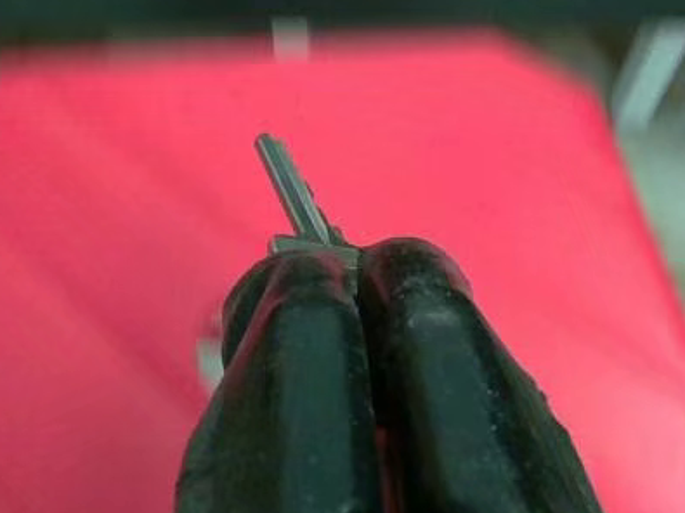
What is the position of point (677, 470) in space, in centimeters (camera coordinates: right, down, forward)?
(8.7, 5.5, 18.5)

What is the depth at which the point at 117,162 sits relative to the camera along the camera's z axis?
23.3 cm

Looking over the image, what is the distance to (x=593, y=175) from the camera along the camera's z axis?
228 millimetres

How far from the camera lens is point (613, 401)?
0.195m

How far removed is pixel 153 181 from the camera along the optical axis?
228 mm

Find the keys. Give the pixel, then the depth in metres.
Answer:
[295,201], 0.122 metres

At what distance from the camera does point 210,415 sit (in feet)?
0.210

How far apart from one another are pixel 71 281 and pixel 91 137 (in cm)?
5.7

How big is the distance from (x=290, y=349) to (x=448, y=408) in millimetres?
15

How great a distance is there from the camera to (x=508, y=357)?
0.069 m

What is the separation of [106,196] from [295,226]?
0.427ft

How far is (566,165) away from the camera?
231 mm

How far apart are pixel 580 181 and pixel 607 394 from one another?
0.070m

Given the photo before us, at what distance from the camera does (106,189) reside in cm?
22.7

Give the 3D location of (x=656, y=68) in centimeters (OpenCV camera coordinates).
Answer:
(37.6, -22.7, 83.5)
